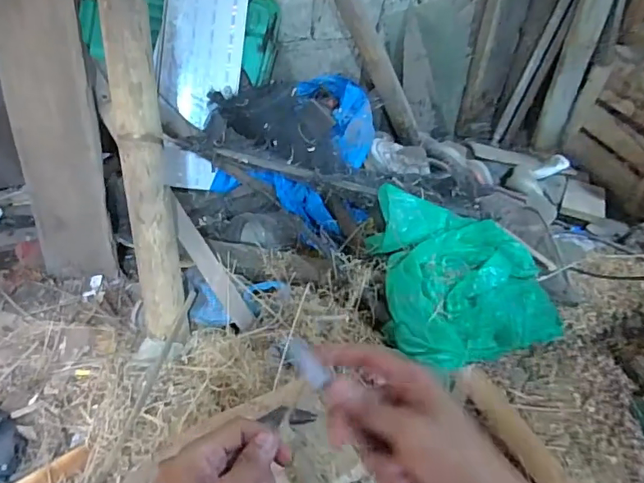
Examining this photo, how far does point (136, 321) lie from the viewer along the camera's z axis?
1040 millimetres

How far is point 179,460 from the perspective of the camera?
324mm

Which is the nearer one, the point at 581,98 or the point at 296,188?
the point at 296,188

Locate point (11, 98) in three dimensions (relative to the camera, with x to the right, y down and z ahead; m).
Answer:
(-0.619, -0.283, 0.858)

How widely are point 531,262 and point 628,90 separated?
72.6cm

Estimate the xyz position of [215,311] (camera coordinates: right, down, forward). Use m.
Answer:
(-0.228, 0.141, 1.022)

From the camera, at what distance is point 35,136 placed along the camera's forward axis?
89.8 centimetres

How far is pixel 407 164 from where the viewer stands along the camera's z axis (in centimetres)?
139.2

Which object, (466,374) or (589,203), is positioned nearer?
(466,374)

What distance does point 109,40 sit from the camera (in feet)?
2.436

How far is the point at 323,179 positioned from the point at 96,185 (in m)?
0.495

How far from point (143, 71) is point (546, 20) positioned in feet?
4.085

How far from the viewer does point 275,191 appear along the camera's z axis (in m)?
1.162

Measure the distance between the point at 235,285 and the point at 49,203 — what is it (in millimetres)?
463

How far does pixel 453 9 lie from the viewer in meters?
1.503

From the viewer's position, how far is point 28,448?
2.676ft

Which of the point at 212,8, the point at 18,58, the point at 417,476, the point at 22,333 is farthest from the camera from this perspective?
the point at 212,8

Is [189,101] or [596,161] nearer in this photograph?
[189,101]

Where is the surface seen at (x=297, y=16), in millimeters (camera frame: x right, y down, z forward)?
(-74, -669, 1368)

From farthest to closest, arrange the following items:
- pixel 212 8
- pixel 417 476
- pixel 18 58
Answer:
pixel 212 8 > pixel 18 58 > pixel 417 476

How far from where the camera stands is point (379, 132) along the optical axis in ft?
4.953

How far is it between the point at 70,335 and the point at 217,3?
869 mm

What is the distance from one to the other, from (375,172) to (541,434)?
68.5cm
